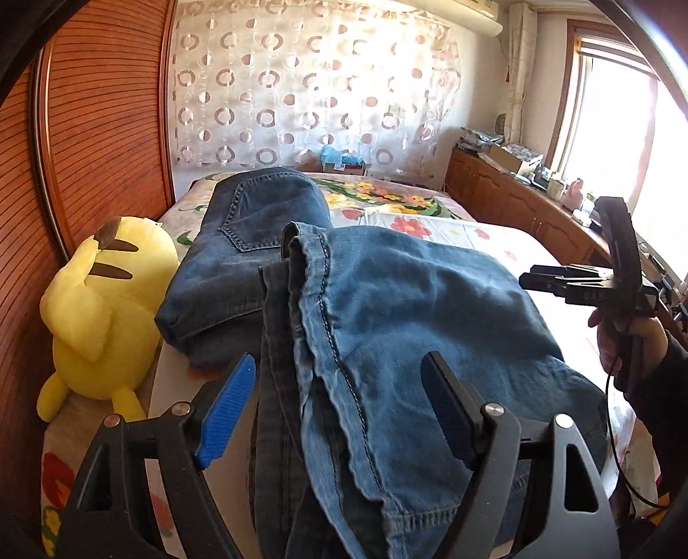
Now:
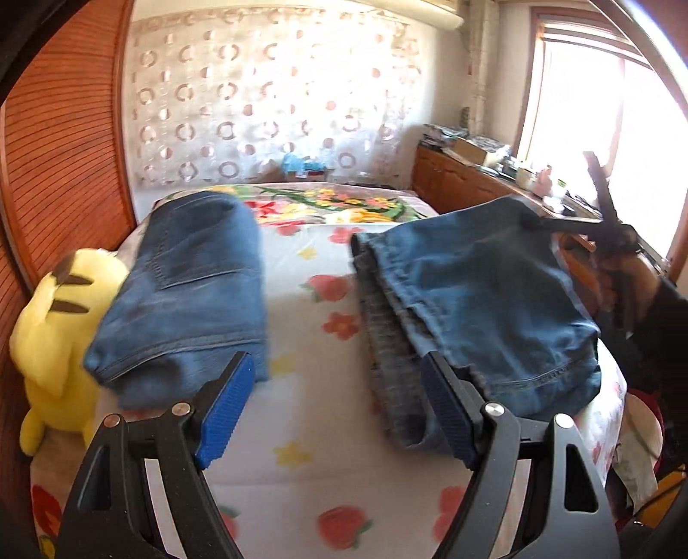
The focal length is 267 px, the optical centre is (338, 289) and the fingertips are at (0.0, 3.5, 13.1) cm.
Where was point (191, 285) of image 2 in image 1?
[272, 251]
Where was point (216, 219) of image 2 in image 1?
[291, 194]
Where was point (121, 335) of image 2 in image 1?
[200, 291]
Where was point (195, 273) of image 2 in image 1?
[276, 241]
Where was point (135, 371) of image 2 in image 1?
[213, 328]
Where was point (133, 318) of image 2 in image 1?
[213, 276]
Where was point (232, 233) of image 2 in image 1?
[314, 208]
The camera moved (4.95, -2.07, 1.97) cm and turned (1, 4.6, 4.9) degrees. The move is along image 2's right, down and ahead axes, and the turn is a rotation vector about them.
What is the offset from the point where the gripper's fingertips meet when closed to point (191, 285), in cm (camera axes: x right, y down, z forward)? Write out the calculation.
Match in image 1: (272, 251)
Lens distortion: too large to triangulate
Depth ≈ 20.0 cm
Right of the camera ≈ -12.3 cm
Down from the camera ≈ -0.3 cm
Offset = (right, down, depth) − fingertips = (-12.3, -0.3, 20.0) − (0.0, 3.5, 13.1) = (-12.3, -3.8, 6.9) cm
Between the fingers? no
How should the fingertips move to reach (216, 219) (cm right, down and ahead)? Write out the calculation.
Match in image 1: (291, 194)
Lens distortion: too large to triangulate
Depth ≈ 26.6 cm
Right of the camera ≈ -13.4 cm
Down from the camera ≈ -7.8 cm
Offset = (right, down, depth) − fingertips = (-13.4, -7.8, 26.6) − (0.0, 3.5, 13.1) = (-13.4, -11.3, 13.5) cm
Between the fingers? no
